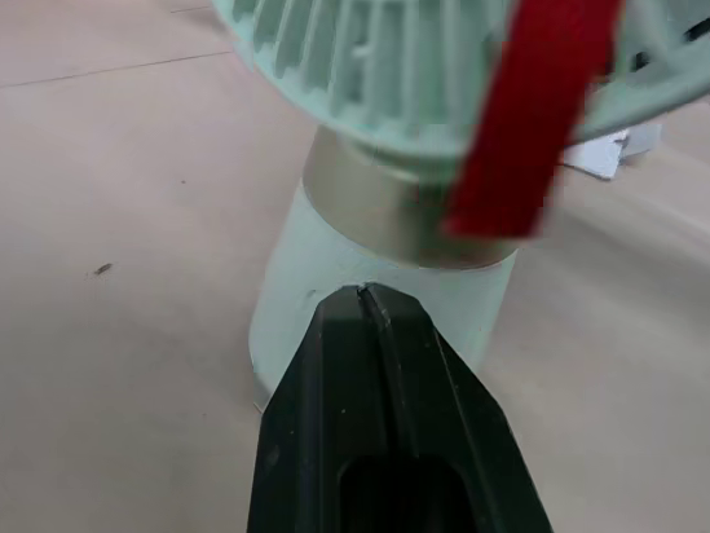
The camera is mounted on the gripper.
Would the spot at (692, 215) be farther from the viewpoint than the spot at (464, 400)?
yes
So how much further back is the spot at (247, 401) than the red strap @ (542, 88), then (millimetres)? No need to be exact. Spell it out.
eighty-seven millimetres
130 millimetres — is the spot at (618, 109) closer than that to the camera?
yes
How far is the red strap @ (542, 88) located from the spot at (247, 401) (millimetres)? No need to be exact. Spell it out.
one hundred twenty-one millimetres
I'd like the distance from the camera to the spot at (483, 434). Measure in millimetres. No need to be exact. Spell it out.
sixty-two millimetres
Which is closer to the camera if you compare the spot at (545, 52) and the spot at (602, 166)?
the spot at (545, 52)
